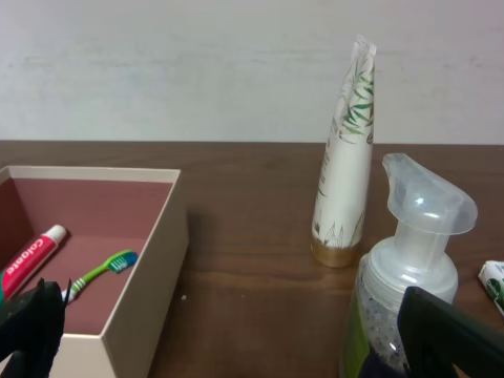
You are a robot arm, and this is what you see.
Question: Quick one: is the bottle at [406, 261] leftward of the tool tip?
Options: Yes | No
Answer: No

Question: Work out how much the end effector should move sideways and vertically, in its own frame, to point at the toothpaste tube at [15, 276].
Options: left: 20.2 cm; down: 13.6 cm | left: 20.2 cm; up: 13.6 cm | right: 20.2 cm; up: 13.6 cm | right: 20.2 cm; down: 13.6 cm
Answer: left: 20.2 cm; down: 13.6 cm

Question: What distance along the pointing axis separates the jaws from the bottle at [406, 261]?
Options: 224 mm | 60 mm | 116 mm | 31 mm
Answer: 60 mm

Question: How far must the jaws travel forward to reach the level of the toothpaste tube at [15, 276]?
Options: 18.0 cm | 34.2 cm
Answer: 18.0 cm

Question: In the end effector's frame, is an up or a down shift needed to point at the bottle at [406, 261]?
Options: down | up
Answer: down

